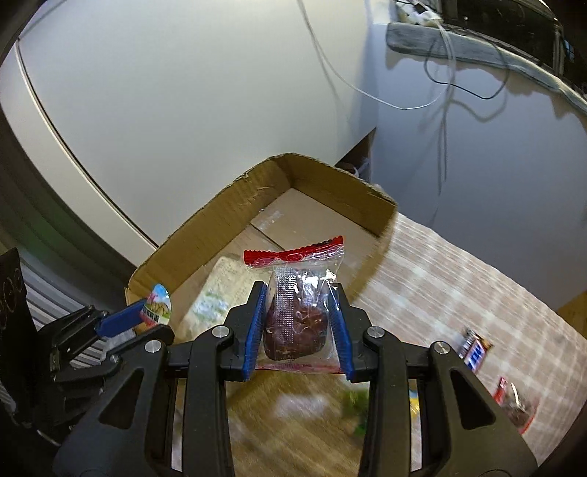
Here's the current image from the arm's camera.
Is the surface at (234, 417) less than 30 cm from the camera?
A: No
B: Yes
Answer:
B
Is the surface at (347, 417) less than 26 cm from the camera?
A: No
B: Yes
Answer:
B
Is the surface at (279, 199) less than 61 cm from the camera?
A: Yes
B: No
Answer:
A
Is the surface at (456, 128) less than 70 cm from the camera?
A: No
B: Yes
Answer:
B
